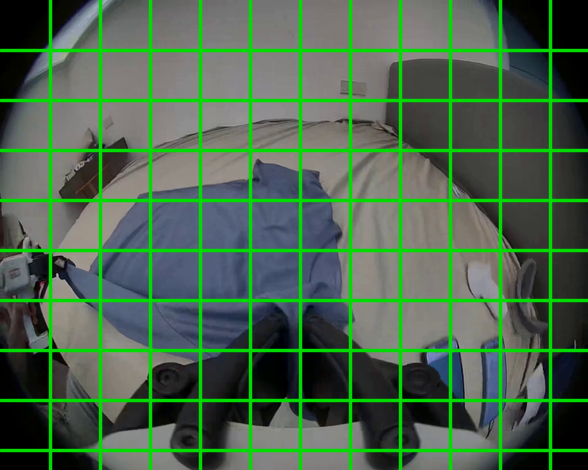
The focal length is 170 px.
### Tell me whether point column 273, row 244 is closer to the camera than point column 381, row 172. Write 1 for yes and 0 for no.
1

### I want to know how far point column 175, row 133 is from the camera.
1038 millimeters

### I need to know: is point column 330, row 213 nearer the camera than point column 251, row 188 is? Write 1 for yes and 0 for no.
1

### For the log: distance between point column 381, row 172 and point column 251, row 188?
387 millimeters

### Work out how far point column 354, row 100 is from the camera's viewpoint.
908 millimeters

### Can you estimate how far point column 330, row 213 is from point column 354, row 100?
1101 millimeters

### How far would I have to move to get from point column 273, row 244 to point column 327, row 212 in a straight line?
122 millimeters

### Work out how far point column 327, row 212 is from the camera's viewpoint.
330 millimeters

